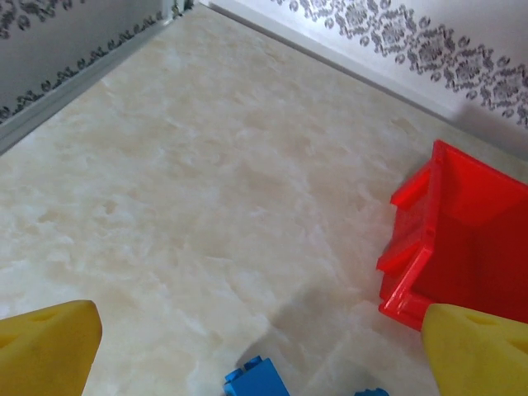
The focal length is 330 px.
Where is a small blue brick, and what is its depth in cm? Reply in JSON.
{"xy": [261, 379], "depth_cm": 21.5}
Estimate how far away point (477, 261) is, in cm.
35.4
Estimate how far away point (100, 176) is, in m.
0.302
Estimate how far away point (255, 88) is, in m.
0.428
